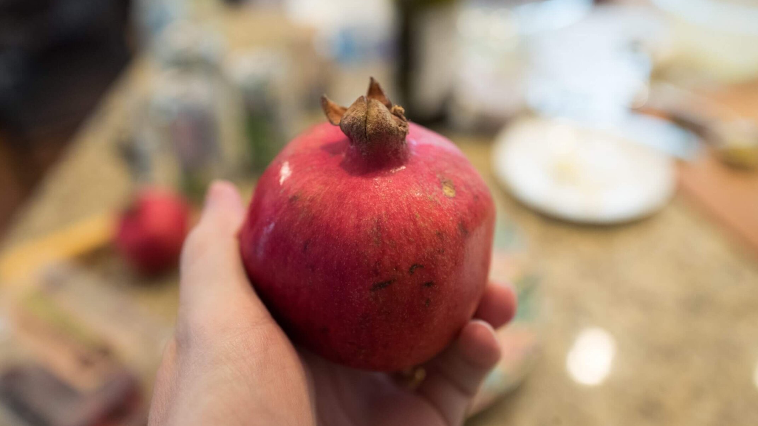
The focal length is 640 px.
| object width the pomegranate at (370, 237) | 9.7 cm |
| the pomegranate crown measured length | 3.6 cm |
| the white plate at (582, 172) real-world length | 16.7 cm |
